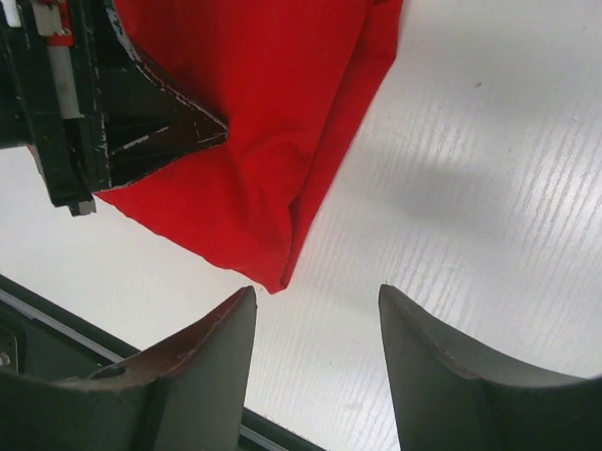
Project the fingertip-to-red cloth located at (292, 70) vector onto the approach axis: how long is it? Answer in cm. 13.1
What direction, left or right, puts the gripper in line with the red cloth located at (292, 70)? left
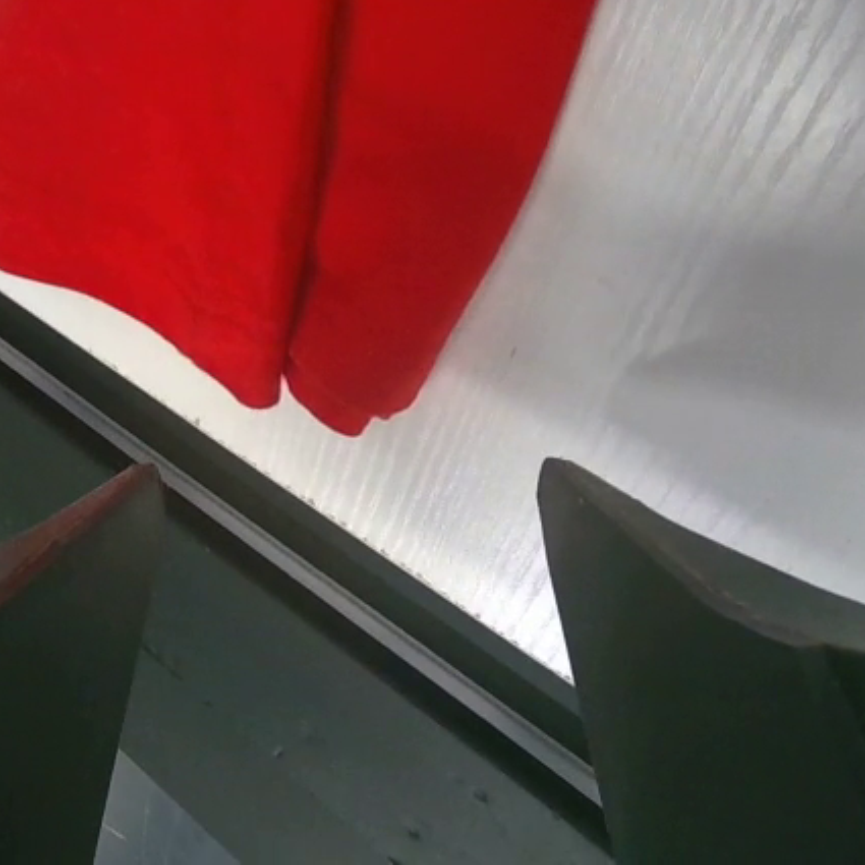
Project the fingertip-to-red cloth located at (257, 112) vector onto the approach axis: how long is it? Answer in cm. 7.8
What direction, left or right, puts the gripper in line with the red cloth located at (257, 112)? left
